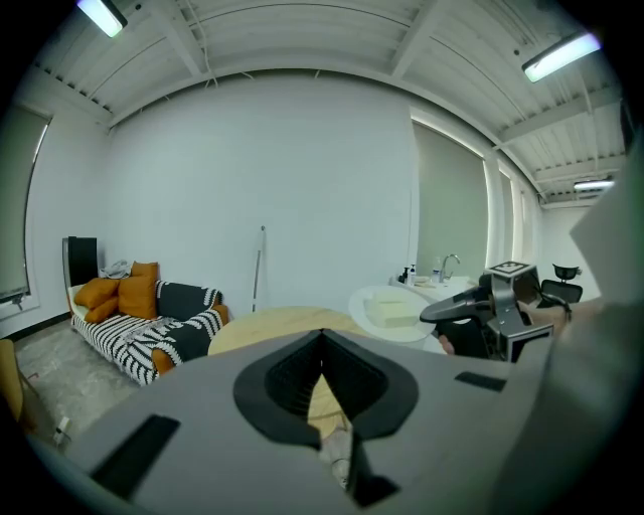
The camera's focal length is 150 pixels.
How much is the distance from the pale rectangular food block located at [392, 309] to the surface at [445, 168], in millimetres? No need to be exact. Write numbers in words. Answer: one thousand eight hundred twenty-six millimetres
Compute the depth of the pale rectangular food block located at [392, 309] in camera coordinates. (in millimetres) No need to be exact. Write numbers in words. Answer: two hundred thirty-one millimetres
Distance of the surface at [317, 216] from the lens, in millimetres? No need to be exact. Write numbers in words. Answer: one thousand forty-six millimetres
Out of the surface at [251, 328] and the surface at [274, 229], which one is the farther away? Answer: the surface at [274, 229]
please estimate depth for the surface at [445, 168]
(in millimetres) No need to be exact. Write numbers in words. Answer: one thousand one hundred ninety-five millimetres
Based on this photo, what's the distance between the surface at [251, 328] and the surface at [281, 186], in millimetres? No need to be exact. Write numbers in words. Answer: nine hundred thirteen millimetres
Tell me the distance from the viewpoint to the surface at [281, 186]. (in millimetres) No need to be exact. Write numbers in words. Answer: one thousand three millimetres
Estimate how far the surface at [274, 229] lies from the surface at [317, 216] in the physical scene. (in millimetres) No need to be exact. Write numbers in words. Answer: three hundred seventeen millimetres
